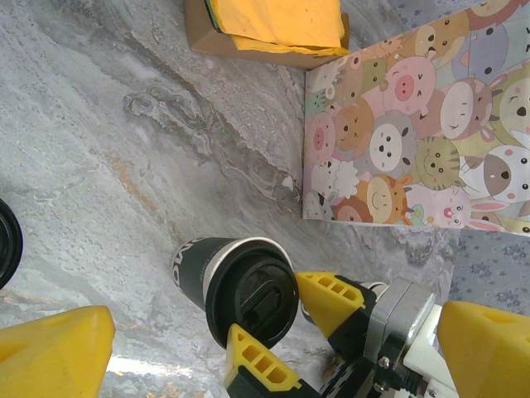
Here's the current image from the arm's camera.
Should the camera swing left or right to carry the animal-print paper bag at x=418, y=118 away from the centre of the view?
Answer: Left.
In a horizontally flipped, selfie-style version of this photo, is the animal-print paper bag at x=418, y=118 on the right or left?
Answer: Left.
